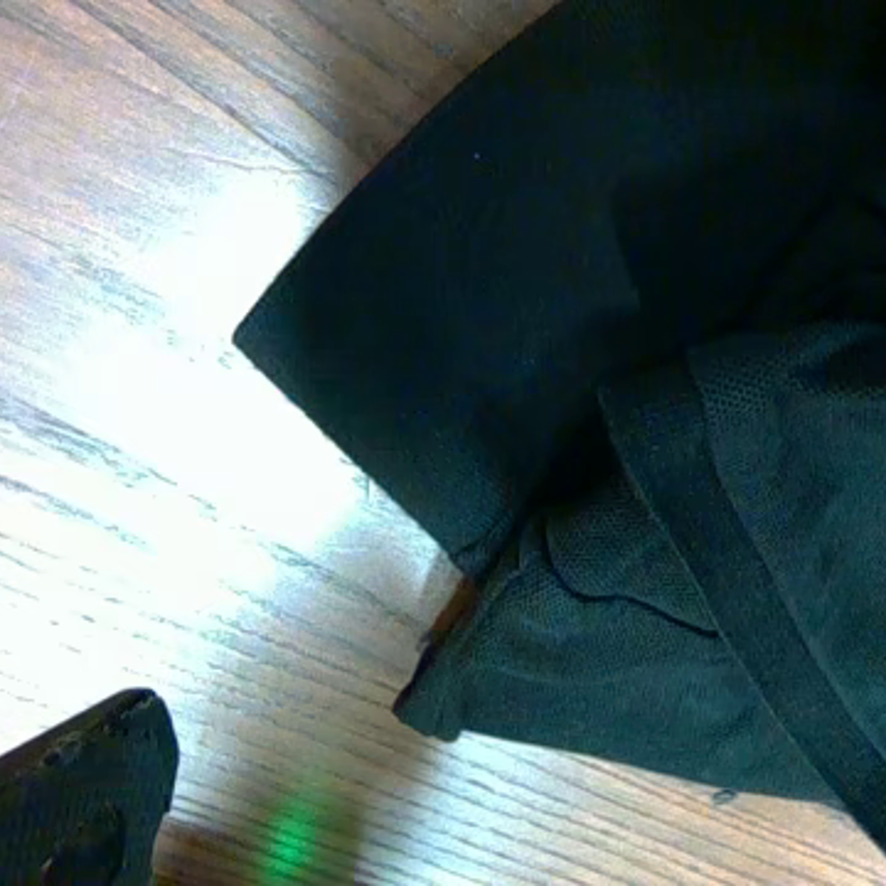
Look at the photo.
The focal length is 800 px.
> To reach the black cloth at (806, 323), how far do I go left or right, up or down, forward or back?
5.2 cm to the right, 2.2 cm up, 8.8 cm forward
